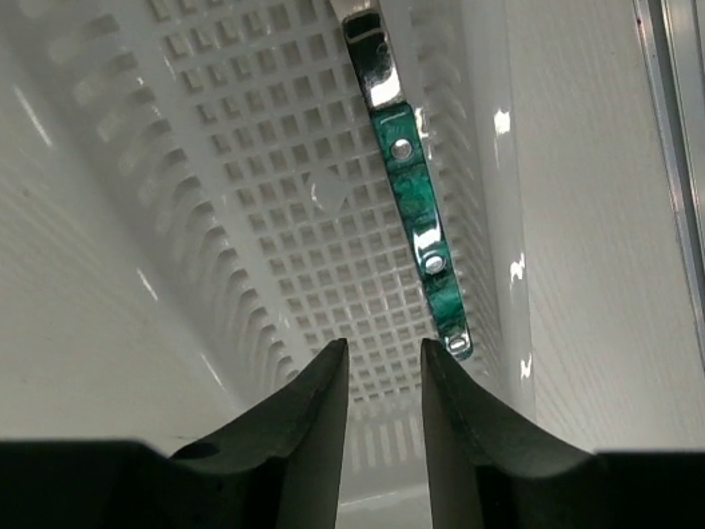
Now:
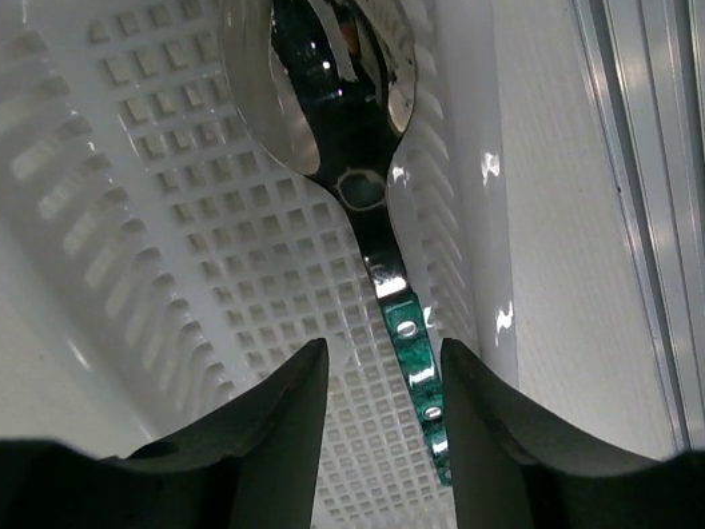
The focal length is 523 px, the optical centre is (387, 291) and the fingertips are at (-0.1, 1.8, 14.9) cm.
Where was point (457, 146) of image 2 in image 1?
out of view
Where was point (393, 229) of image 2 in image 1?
[383, 24]
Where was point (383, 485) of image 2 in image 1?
[387, 362]
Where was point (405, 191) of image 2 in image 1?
out of view
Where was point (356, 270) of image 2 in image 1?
[346, 85]
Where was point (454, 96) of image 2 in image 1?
out of view
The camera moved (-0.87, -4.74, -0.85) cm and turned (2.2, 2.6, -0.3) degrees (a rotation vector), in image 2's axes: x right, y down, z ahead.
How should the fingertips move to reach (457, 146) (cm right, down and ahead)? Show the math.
Match in image 1: out of view, so can't triangulate
Depth by eye ≈ 14.1 cm
Right of the camera = (x - centre x) · depth / focal length = (457 - 387) · 14.1 / 523 = 1.9 cm
Down from the camera = (y - centre y) · depth / focal length = (146 - 291) · 14.1 / 523 = -3.9 cm
Offset = (right, down, depth) - fingertips = (1.9, -3.9, 14.1) - (-0.1, 1.8, 14.9) = (2.0, -5.7, -0.8) cm
Between the fingers? no
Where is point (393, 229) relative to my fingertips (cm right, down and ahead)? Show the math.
Match in image 1: (383, 24)
Lens distortion: small
Corrected for the turn = (383, 24) rotated by (-2.2, -2.6, 0.3) degrees = (361, 48)
Shift in y = 48 - 229 = -181 px
Pixels from centre = 48 - 291 = -243 px
Depth = (focal length · move down - pixels from centre · move ahead) / shift = (523 · (-4.74) - (-243) · (-0.85)) / (-181) = (-2479.02 - 206.55) / (-181) = -2685.57 / (-181) = 14.8 cm
Right of the camera = (x - centre x) · depth / focal length = (393 - 387) · 14.8 / 523 = 0.2 cm
Down from the camera = (y - centre y) · depth / focal length = (229 - 291) · 14.8 / 523 = -1.8 cm
Offset = (right, down, depth) - fingertips = (0.2, -1.8, 14.8) - (-0.1, 1.8, 14.9) = (0.3, -3.6, -0.1) cm
Between the fingers? no
